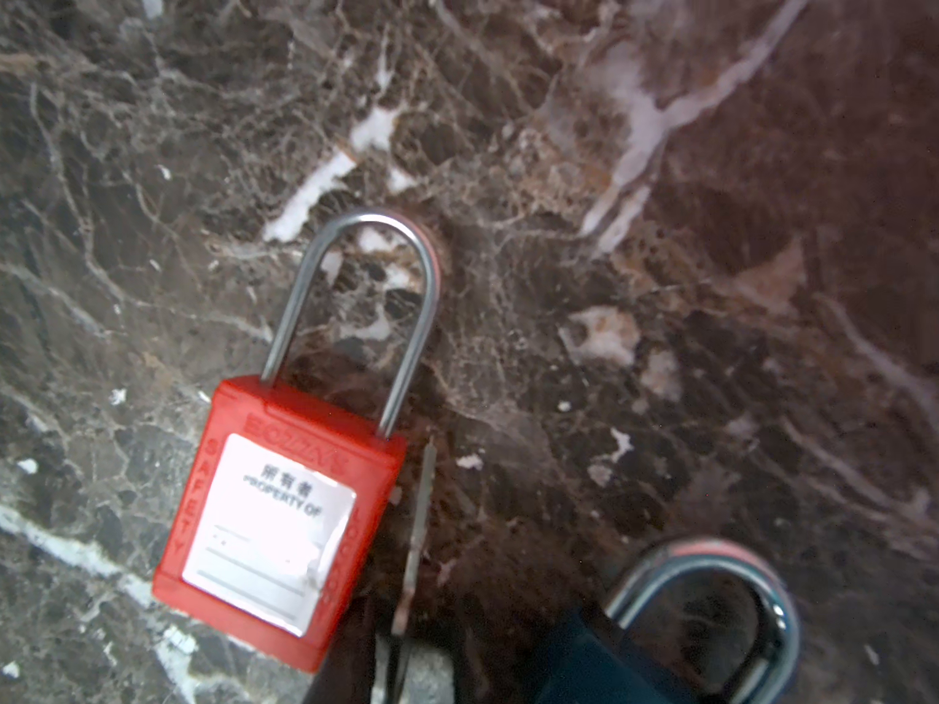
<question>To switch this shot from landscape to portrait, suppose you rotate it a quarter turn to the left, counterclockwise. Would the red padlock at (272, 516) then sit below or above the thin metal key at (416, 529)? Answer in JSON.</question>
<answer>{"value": "below"}</answer>
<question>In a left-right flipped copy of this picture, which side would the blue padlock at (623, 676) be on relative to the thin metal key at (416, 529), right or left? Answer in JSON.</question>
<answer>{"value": "left"}</answer>
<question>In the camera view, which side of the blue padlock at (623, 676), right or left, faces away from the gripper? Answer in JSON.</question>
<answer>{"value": "right"}</answer>
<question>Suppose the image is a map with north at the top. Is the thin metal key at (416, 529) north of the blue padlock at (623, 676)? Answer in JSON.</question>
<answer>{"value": "yes"}</answer>
